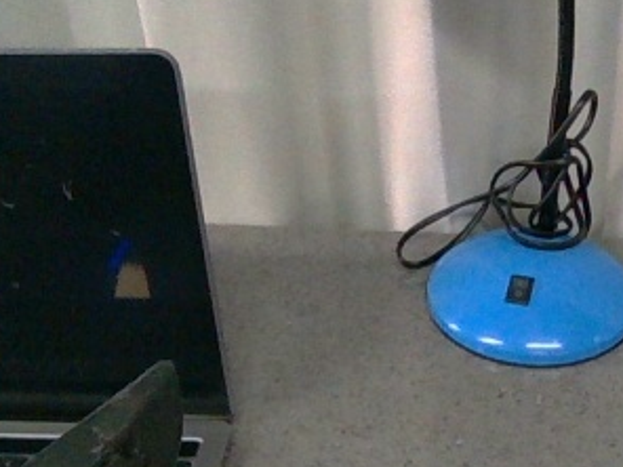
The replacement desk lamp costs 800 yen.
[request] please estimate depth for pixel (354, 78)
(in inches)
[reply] 24.2 in
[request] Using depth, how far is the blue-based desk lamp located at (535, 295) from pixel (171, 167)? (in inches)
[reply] 9.6 in
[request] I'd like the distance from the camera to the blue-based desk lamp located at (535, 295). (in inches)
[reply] 20.1 in
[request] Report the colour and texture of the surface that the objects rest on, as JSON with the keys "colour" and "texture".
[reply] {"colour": "grey", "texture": "speckled"}
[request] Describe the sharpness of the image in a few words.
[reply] Slightly blurry and grainy
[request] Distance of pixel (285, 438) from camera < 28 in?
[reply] yes
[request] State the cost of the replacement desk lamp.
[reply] The replacement desk lamp costs 800 yen.
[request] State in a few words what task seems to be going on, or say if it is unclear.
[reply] Unclear; possibly handling the laptop
